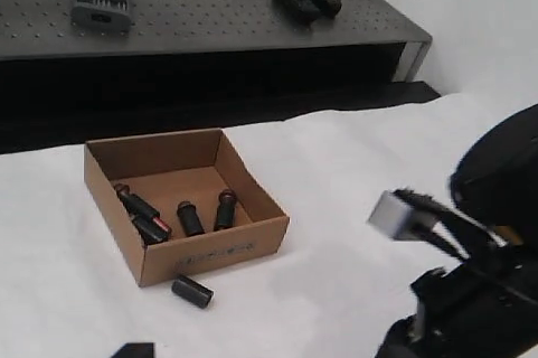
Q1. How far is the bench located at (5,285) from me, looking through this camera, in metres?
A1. It's about 0.453 metres away.

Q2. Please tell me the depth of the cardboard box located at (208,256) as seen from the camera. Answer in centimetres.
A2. The depth is 50.2 centimetres.

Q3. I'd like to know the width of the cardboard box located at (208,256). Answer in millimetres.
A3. Just about 155 millimetres.

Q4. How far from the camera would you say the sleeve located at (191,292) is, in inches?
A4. About 18.9 inches.

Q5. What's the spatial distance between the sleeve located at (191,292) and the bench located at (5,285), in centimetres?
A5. Straight line: 15.1 centimetres.

